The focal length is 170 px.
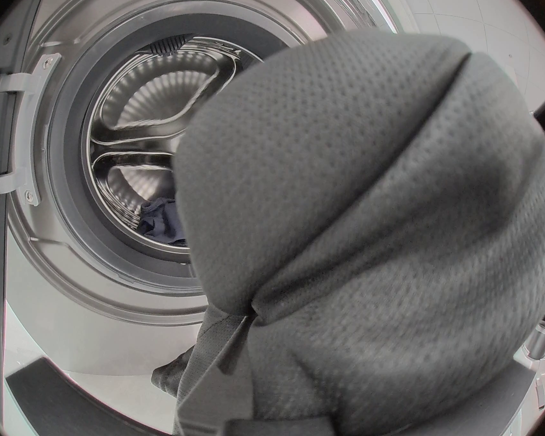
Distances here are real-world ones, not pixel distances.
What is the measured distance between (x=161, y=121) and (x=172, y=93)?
78 mm

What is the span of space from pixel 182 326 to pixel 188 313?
3.0 cm

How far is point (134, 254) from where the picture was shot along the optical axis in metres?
0.16

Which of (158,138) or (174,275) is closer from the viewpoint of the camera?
(174,275)

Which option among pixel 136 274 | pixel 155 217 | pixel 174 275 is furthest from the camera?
pixel 155 217

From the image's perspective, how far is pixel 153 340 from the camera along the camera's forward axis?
0.613ft

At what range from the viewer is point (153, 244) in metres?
0.21

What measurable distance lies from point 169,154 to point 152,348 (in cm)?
40.5

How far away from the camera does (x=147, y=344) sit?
7.26 inches

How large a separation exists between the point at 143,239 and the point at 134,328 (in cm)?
13.2

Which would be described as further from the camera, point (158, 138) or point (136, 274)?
point (158, 138)

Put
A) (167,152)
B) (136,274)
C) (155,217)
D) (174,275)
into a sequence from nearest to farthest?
(136,274)
(174,275)
(155,217)
(167,152)

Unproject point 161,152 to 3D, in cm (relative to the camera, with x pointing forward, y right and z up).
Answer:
(33.1, -25.9, 15.6)

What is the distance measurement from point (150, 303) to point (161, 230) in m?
0.13

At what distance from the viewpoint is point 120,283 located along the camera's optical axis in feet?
0.45

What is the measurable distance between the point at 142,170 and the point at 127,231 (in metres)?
0.24

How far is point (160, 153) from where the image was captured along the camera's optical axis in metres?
0.33

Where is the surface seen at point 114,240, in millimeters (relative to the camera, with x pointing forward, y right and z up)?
(147, -186, -24)

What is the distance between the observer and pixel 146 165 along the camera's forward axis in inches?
12.91

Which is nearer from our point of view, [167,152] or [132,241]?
[132,241]

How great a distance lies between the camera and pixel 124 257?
0.14 m

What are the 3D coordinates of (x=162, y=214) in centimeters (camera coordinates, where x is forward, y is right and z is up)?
(27.7, -20.6, 0.9)

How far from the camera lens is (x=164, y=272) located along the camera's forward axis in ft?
0.58
